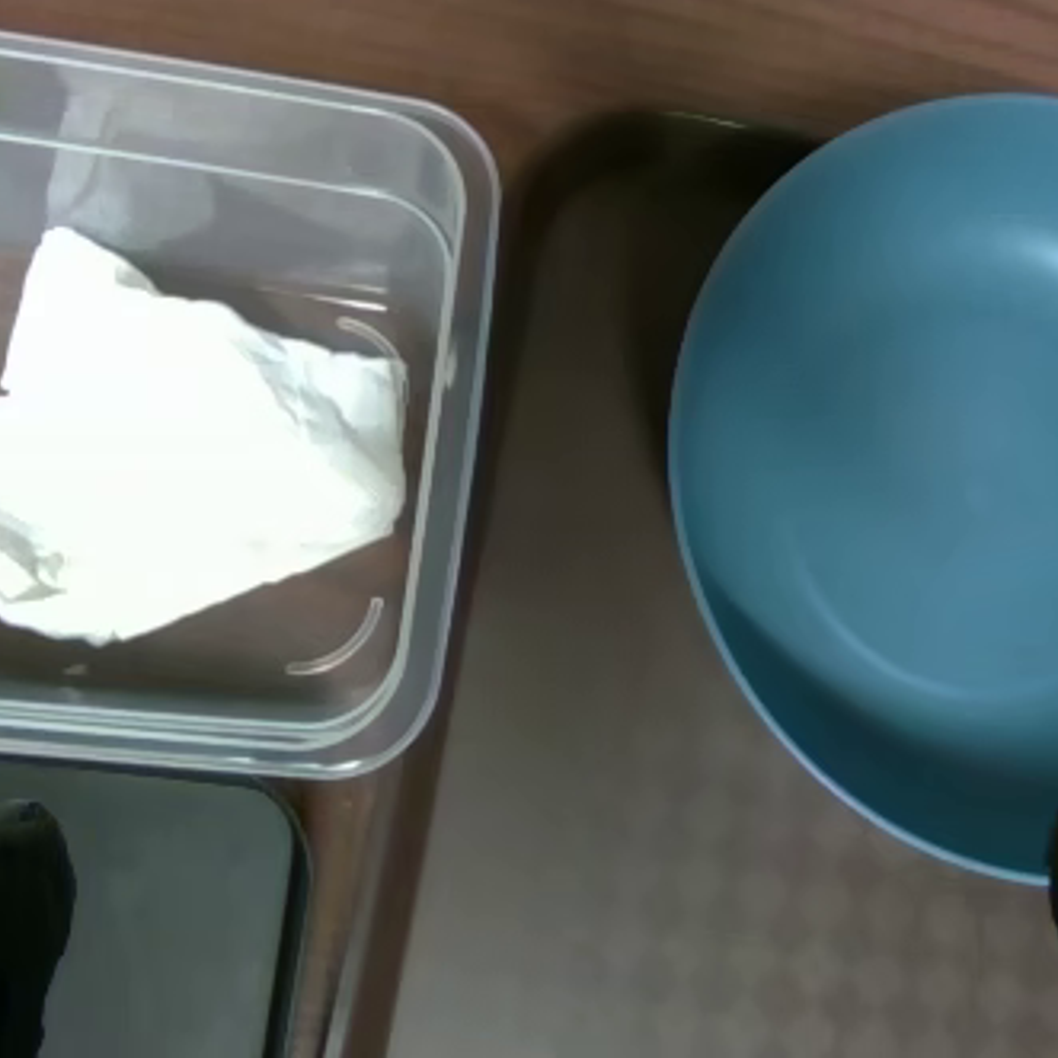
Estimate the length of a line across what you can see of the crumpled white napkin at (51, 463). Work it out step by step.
Real size ≈ 10.2 cm
Edge pixels: (30, 629), (82, 236)
Size in the image = √((82 − 30)² + (629 − 236)²) = 396 px
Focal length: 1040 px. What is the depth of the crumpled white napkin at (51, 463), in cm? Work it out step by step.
Distance = focal length × real size / size in the image = 1040 × 10.2 / 396 = 26.8 cm
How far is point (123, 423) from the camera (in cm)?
26.6
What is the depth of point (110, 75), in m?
0.205
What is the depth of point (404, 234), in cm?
25.0
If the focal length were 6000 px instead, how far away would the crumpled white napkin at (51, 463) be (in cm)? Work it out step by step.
Distance = focal length × real size / size in the image = 6000 × 10.2 / 396 = 154.5 cm
